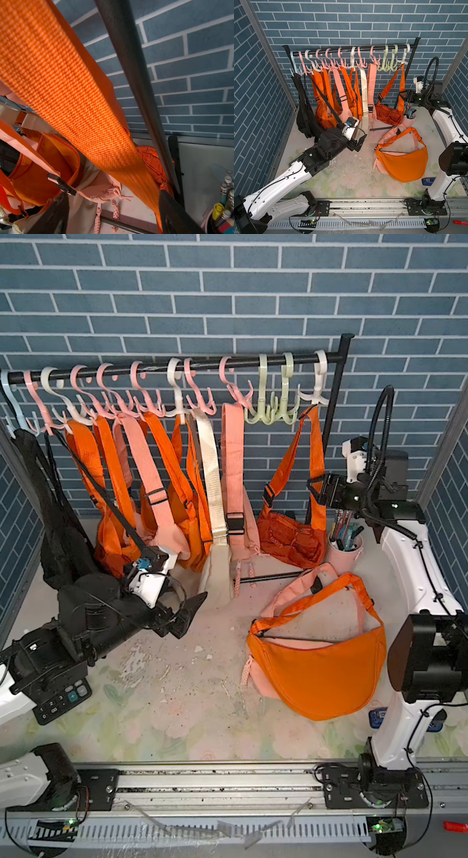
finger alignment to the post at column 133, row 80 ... right: 1.5 centimetres, up: 7.1 centimetres
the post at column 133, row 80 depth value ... 8.9 centimetres
